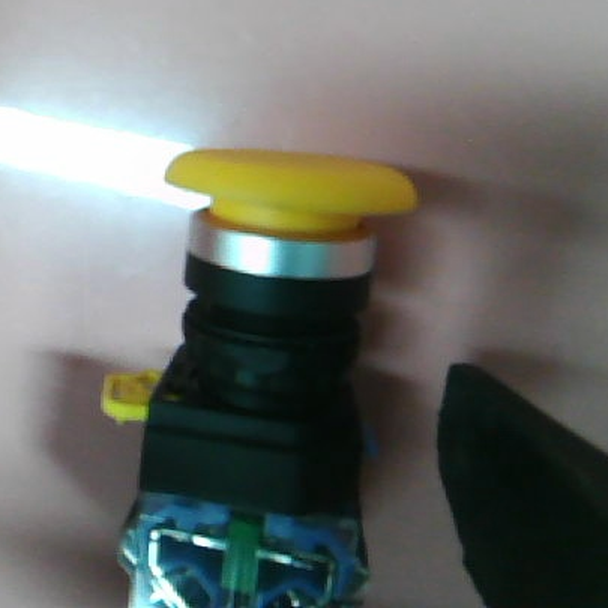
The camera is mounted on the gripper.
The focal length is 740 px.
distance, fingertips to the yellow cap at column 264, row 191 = 1.5 in
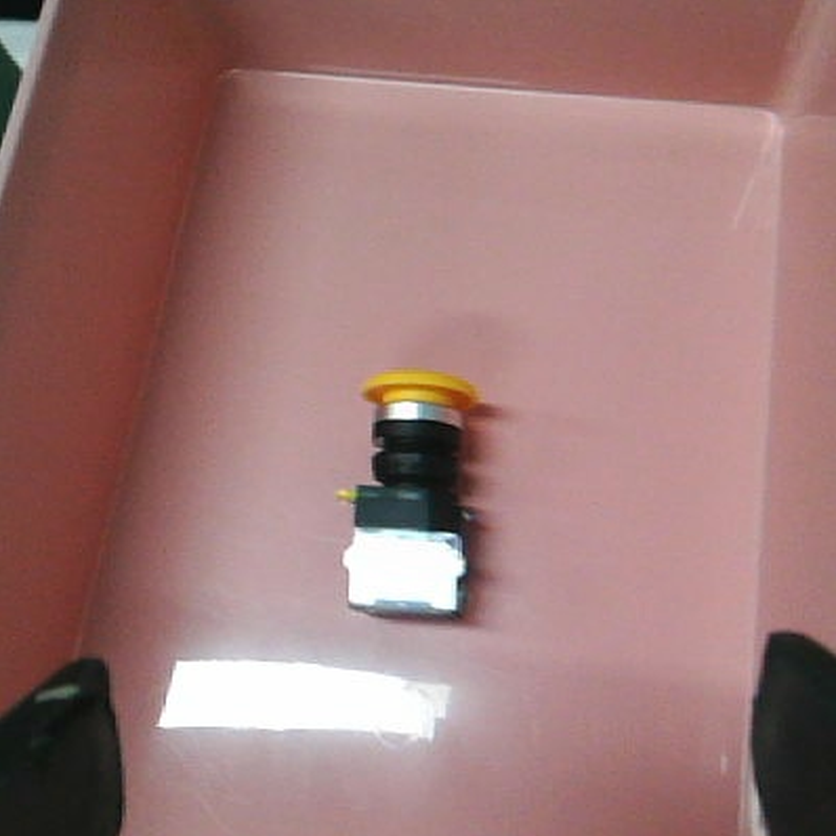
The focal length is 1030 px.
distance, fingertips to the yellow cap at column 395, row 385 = 8.7 in
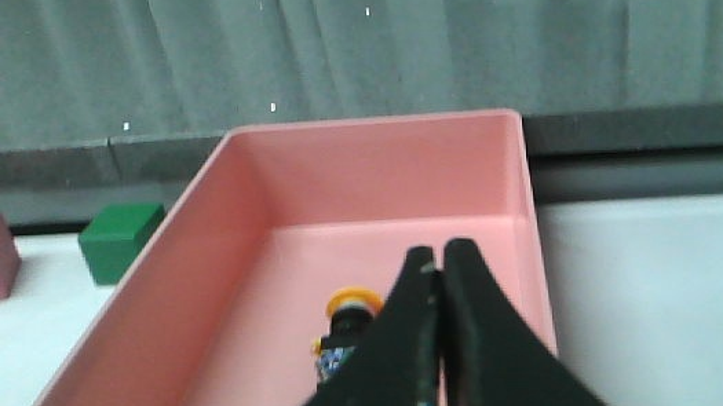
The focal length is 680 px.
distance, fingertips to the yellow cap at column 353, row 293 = 14.2 in
